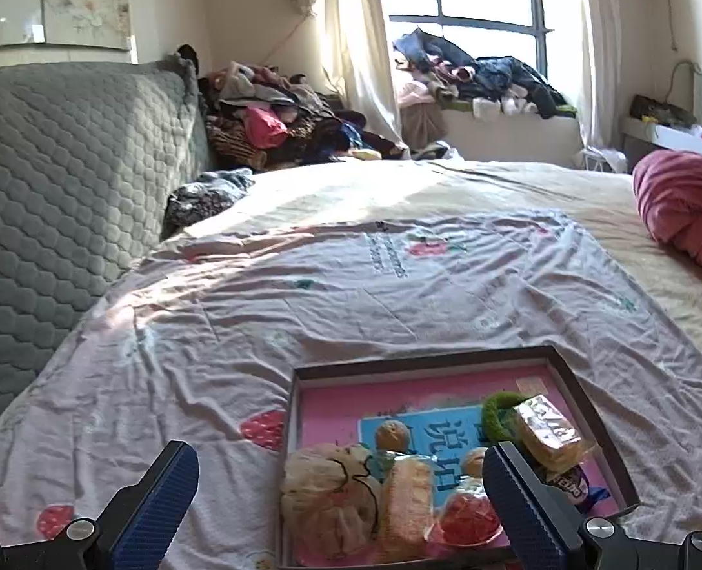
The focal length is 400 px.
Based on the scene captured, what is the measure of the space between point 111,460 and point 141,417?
0.070 m

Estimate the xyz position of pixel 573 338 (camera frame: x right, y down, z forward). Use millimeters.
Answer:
(294, 63, 467)

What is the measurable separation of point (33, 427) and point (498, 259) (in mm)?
762

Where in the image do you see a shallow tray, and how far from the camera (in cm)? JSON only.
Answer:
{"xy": [415, 361], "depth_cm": 43.7}

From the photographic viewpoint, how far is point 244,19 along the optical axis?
2.140 meters

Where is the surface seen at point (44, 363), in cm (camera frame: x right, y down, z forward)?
(-55.0, 12.0, 55.0)

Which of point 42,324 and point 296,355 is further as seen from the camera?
point 42,324

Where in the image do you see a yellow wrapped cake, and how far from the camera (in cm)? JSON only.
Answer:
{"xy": [406, 501], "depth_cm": 27.7}

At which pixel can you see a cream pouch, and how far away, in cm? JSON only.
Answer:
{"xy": [325, 501], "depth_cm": 27.8}

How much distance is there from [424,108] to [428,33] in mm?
857

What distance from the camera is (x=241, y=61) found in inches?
87.85

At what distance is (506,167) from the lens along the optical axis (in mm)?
1422

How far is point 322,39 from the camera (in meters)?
2.198

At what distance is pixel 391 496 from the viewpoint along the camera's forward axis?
280 mm

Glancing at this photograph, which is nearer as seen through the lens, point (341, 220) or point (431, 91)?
point (341, 220)

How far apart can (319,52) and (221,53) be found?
2.098 ft

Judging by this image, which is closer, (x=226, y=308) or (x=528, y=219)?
(x=226, y=308)

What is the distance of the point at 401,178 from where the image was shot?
1.301 m

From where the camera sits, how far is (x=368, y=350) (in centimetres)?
47.5

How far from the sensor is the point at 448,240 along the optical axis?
776mm
